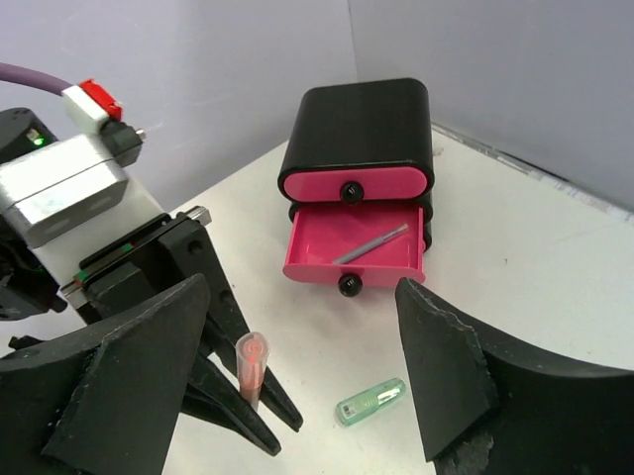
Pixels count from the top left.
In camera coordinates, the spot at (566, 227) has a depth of 56.6 centimetres.
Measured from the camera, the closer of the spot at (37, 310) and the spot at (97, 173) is the spot at (97, 173).
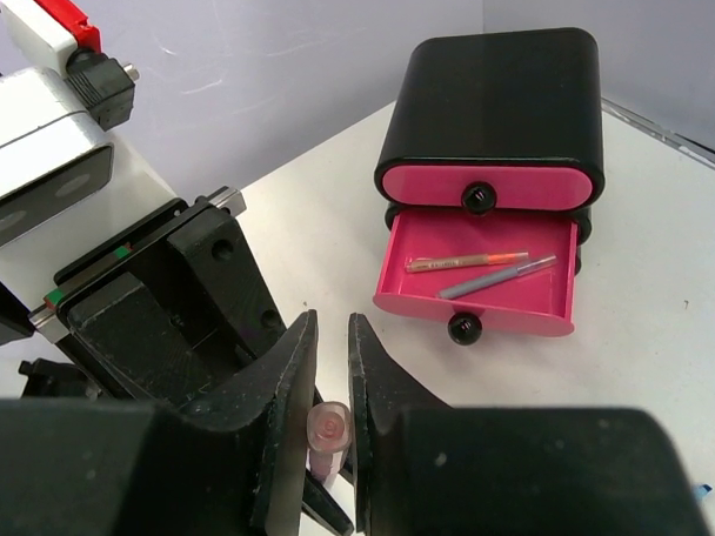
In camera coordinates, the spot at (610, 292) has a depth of 48.7 centimetres.
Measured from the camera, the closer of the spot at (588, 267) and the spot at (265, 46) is the spot at (588, 267).
